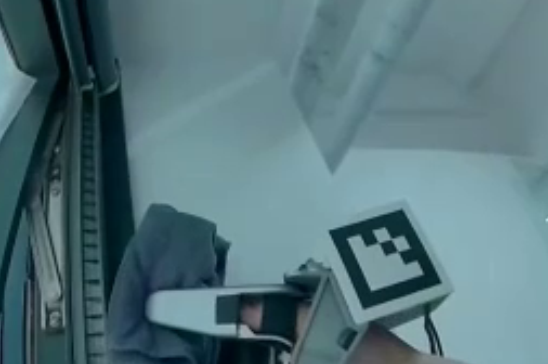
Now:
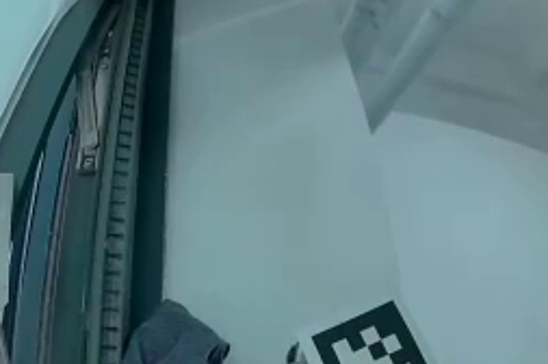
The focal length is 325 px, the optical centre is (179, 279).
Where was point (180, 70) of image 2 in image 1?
[140, 176]
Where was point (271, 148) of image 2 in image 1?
[255, 253]
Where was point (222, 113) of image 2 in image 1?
hidden
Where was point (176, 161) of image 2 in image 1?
hidden
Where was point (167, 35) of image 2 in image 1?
[120, 138]
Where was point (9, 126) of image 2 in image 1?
out of view
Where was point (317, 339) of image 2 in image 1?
moved
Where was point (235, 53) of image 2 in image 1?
[194, 146]
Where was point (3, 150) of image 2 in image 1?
out of view
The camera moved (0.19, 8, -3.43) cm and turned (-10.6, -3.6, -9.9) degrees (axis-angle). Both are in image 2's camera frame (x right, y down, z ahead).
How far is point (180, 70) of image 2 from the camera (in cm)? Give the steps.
In image 1: (140, 176)
Lens distortion: too large to triangulate
Depth by eye ≈ 38.8 cm
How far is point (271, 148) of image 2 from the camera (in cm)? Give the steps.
In image 1: (255, 253)
Lens distortion: too large to triangulate
Depth by eye ≈ 35.8 cm
